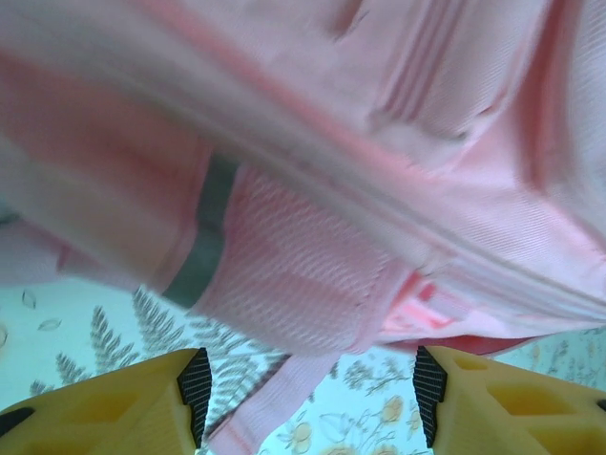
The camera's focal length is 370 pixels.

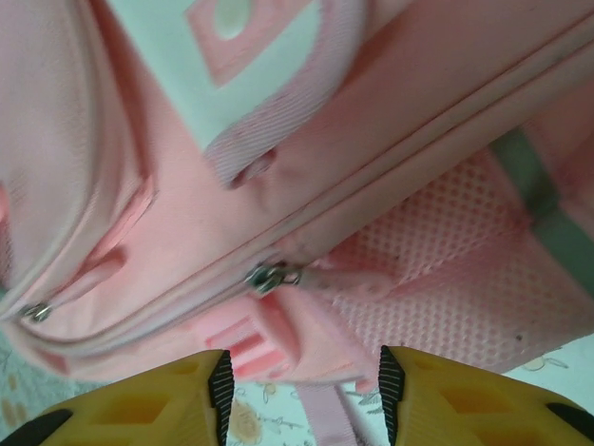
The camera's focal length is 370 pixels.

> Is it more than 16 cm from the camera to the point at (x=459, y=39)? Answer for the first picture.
Nope
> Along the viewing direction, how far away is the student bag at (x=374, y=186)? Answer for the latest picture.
Approx. 10.0 cm
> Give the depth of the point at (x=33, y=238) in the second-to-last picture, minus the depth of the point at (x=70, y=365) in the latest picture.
-3.2 cm
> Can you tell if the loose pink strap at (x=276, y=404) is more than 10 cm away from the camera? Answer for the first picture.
Yep
